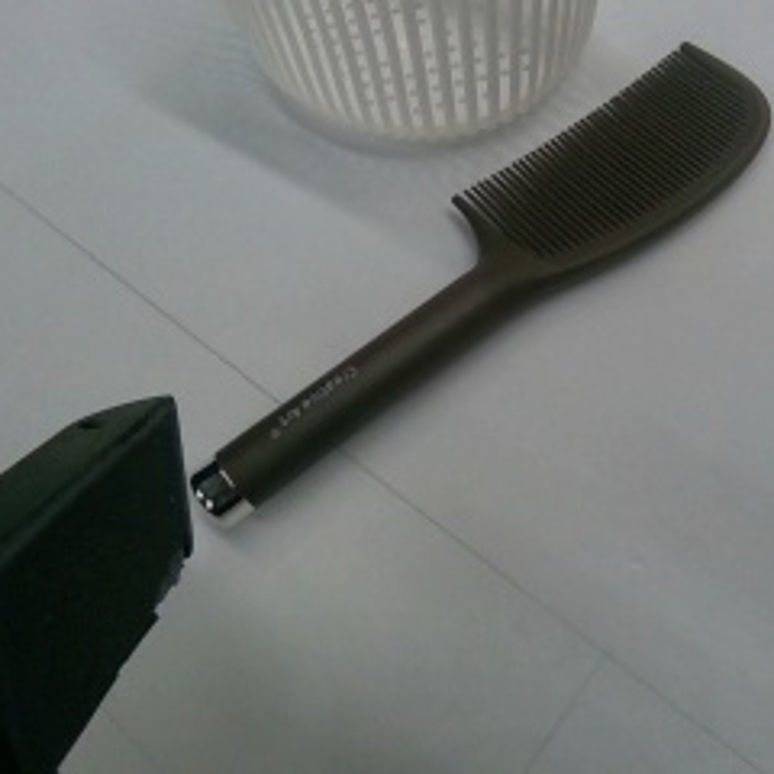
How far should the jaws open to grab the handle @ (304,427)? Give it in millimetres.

17mm

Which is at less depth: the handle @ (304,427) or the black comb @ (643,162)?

The handle

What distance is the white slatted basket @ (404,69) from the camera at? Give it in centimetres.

20.3cm

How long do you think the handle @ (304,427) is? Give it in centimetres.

10.9cm

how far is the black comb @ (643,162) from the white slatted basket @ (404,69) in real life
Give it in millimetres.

79mm

